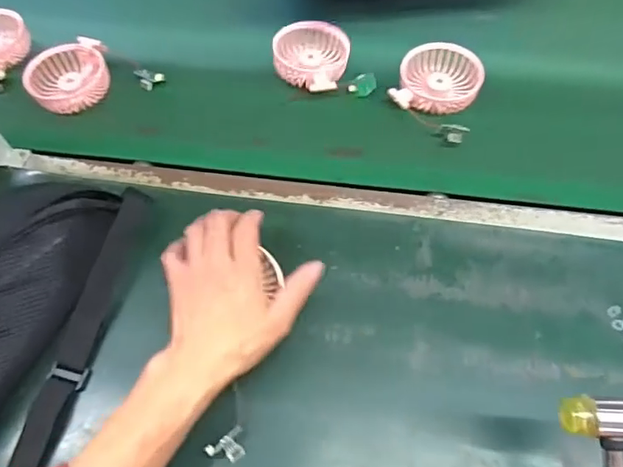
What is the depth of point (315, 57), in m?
0.56
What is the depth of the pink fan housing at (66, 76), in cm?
60.1
